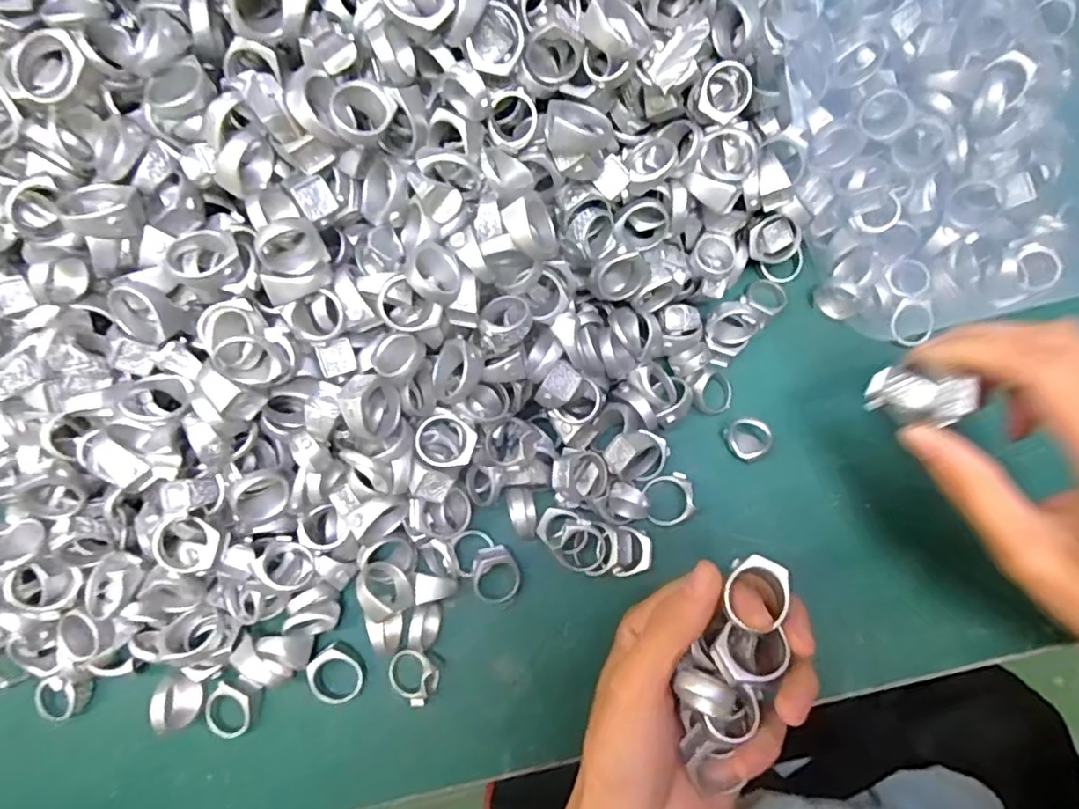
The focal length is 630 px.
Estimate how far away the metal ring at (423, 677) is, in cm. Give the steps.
Opposite edges: (414, 649), (414, 707)
Physical size ~ 2.6 cm
Size in the image = 707 - 649 = 58 px
Distance from the camera = focal length * physical size / size in the image = 630 * 2.6 / 58 = 28.2 cm
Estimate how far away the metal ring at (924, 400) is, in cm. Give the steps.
Opposite edges: (864, 390), (980, 408)
Physical size ~ 4.2 cm
Size in the image = sqrt((980 - 864)**2 + (408 - 390)**2) = 117 px
Distance from the camera = focal length * physical size / size in the image = 630 * 4.2 / 117 = 22.6 cm
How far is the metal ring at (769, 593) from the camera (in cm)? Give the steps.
Opposite edges: (760, 555), (760, 633)
Physical size ~ 2.8 cm
Size in the image = 633 - 555 = 78 px
Distance from the camera = focal length * physical size / size in the image = 630 * 2.8 / 78 = 22.6 cm
